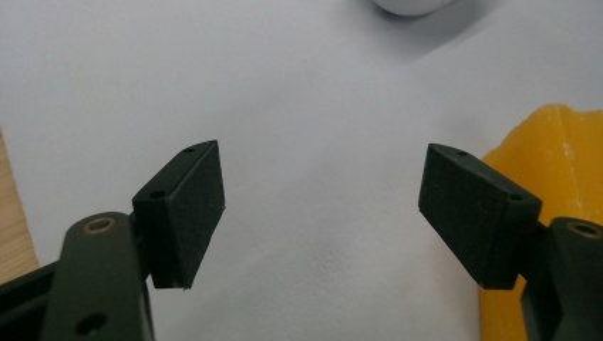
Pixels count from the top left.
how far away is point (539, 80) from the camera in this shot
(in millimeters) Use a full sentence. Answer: The camera is separated from point (539, 80) by 232 millimeters.
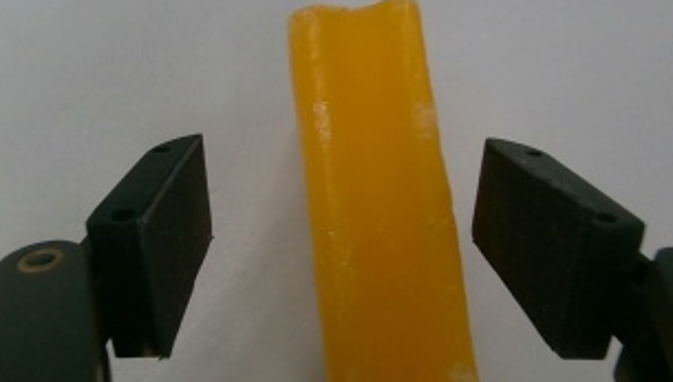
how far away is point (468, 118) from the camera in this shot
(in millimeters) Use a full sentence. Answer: The camera is separated from point (468, 118) by 170 millimeters.
